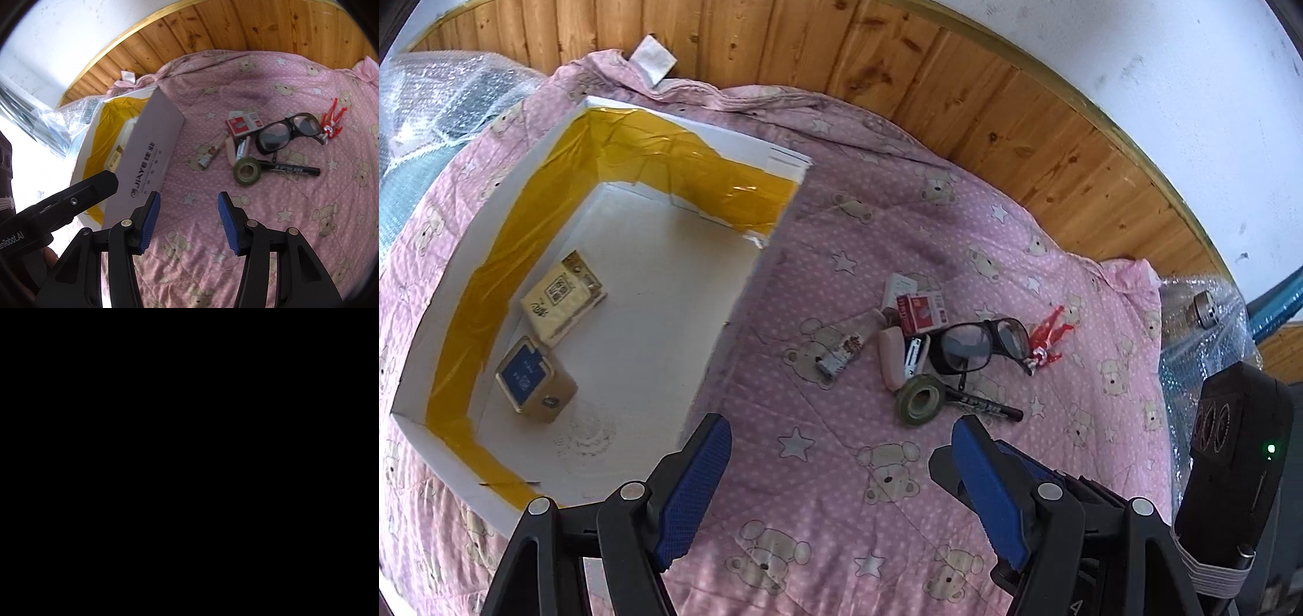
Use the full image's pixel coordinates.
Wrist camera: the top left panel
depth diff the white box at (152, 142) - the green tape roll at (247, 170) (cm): 3.5
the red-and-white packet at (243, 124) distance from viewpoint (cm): 24.0
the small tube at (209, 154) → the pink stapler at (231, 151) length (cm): 4.5
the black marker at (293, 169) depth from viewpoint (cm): 19.2
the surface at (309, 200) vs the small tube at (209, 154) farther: small tube at (209, 154)
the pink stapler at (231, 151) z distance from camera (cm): 24.7
